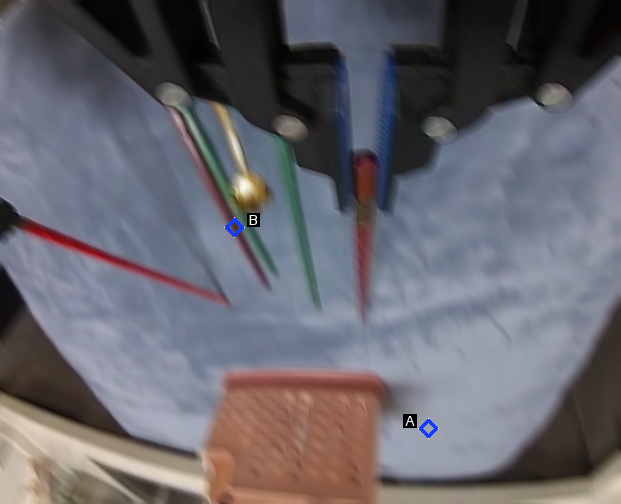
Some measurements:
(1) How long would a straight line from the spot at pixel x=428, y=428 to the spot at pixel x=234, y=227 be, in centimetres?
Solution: about 35 cm
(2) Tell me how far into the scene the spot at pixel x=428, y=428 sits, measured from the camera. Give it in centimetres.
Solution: about 43 cm
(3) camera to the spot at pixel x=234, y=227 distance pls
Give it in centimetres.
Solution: about 29 cm
